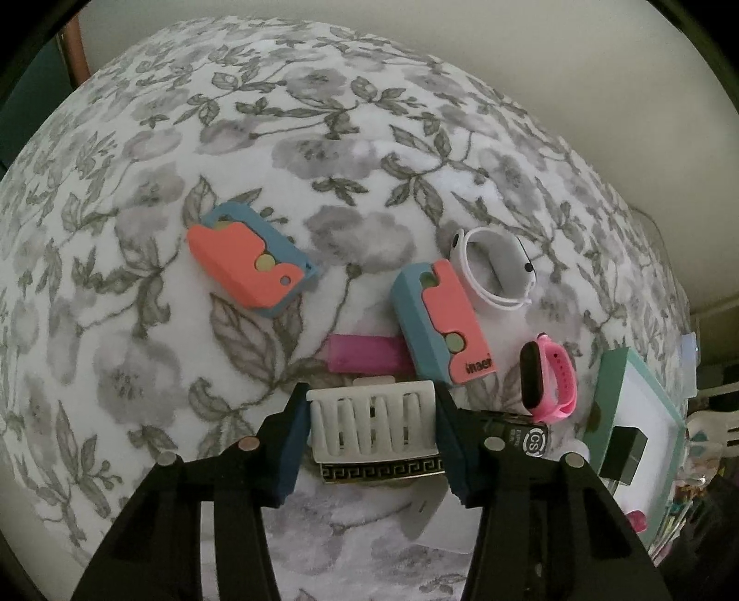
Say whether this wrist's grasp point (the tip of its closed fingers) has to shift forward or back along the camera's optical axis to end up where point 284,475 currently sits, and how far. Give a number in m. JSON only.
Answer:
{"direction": "back", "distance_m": 0.059}

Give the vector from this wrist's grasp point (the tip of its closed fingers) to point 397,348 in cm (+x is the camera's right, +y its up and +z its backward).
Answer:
(1.6, 1.9, -1.7)

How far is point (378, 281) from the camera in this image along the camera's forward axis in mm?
163

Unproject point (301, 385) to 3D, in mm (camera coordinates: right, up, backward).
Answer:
(-27, -28, -113)

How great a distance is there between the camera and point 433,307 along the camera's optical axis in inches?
5.45

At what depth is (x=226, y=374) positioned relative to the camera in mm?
134

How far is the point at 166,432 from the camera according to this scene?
0.118 meters

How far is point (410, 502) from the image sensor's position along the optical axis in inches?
5.38

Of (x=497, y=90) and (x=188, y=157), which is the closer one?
(x=188, y=157)

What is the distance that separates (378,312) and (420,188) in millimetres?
98

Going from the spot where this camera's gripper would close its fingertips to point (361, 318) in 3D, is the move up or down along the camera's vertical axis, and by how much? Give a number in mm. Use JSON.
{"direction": "up", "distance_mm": 34}

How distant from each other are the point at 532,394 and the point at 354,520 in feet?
0.406

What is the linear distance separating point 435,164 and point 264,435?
210 mm

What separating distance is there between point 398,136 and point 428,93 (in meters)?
0.100

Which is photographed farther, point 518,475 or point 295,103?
point 295,103

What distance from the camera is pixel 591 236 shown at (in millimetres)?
224

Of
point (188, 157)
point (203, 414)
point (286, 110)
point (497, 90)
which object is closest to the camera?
point (203, 414)

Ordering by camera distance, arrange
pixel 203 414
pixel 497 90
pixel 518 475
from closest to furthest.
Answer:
pixel 518 475, pixel 203 414, pixel 497 90

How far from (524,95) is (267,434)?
0.478 metres

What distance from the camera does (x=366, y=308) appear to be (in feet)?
0.517

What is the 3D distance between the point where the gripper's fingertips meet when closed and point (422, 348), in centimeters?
3.3

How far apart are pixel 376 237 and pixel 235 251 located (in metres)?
0.084

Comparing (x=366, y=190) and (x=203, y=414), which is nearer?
(x=203, y=414)

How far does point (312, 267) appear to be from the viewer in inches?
5.70

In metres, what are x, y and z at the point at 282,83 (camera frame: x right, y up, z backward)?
(-0.081, 0.222, -0.192)

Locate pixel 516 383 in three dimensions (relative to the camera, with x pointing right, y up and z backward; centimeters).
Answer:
(9.8, -4.3, -16.6)

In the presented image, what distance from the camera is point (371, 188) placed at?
177 millimetres
